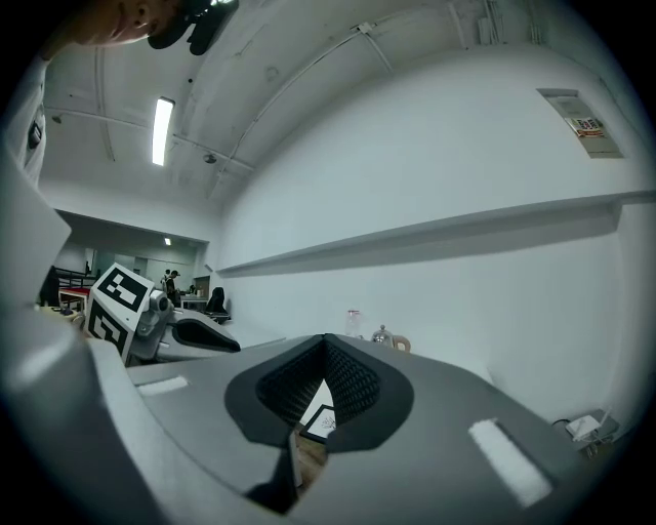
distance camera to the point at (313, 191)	1.108 m
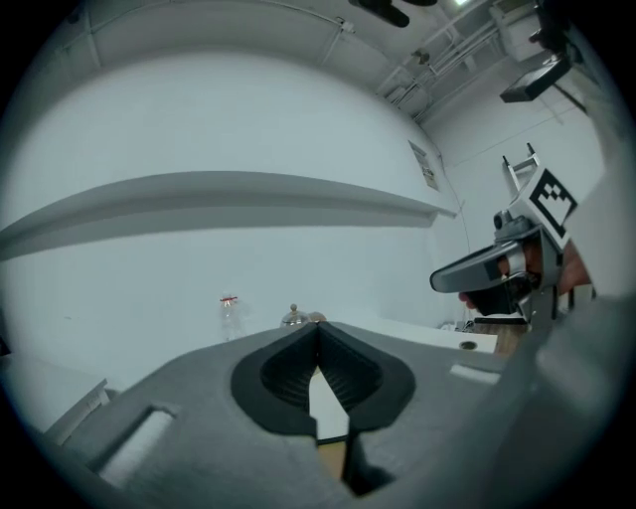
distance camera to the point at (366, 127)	0.848 m
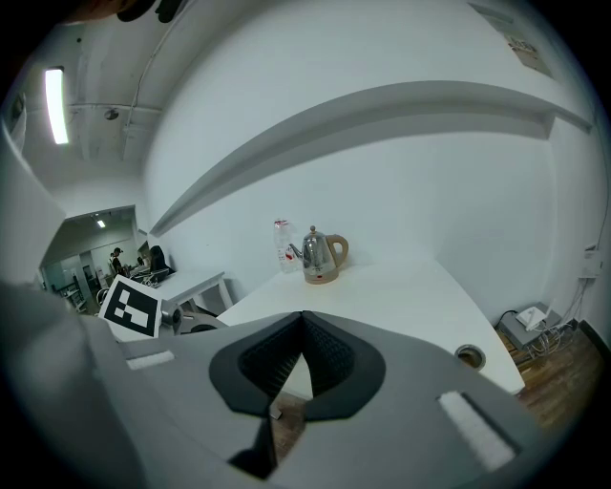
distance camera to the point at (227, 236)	1.021 m
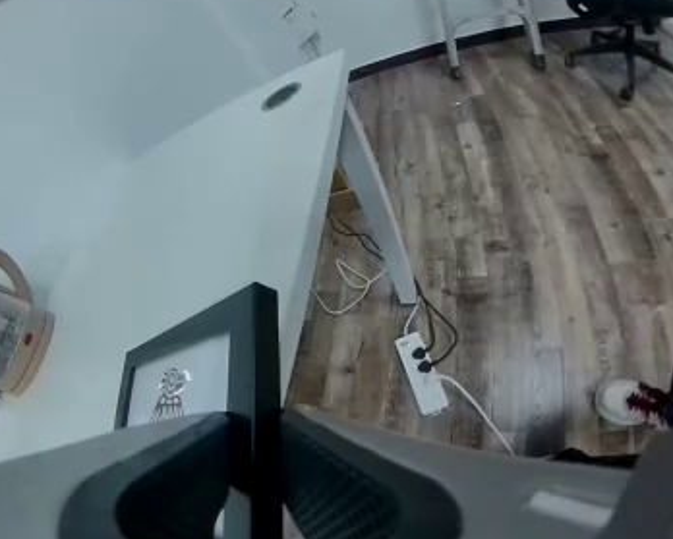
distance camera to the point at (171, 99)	0.739 m
